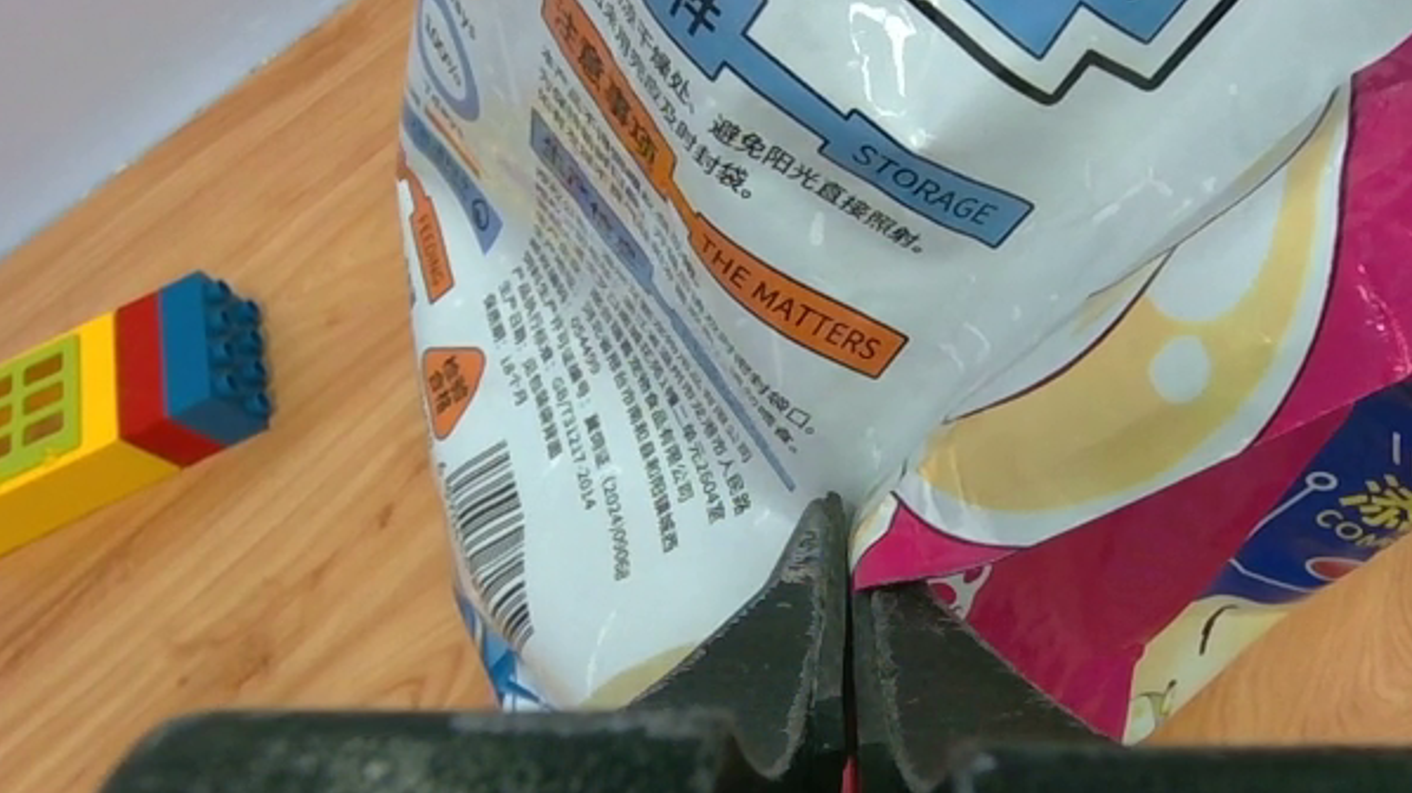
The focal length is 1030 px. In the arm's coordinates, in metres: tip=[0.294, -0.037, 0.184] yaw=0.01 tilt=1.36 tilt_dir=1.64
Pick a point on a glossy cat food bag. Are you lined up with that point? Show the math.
Glossy cat food bag: pixel (992, 166)
Spot straight below the gripper: (851, 526)
Gap right in the image ≈ 0.028 m
Gap up in the image ≈ 0.029 m
Image right, in the arm's axes = (cos(yaw), sin(yaw)) = (cos(0.01), sin(0.01)) = (1.000, 0.010)
Image up, in the arm's axes = (-sin(yaw), cos(yaw)) = (-0.010, 1.000)
Move = gap right × image right + gap up × image up = 0.028 × (1.000, 0.010) + 0.029 × (-0.010, 1.000) = (0.028, 0.029) m
Target = tip + move = (0.294, -0.037) + (0.028, 0.029) = (0.322, -0.008) m
Distance to move = √(0.028² + 0.029²) = 0.040 m
Lined up (within 0.02 m)? 0.040 ≥ 0.02, so no
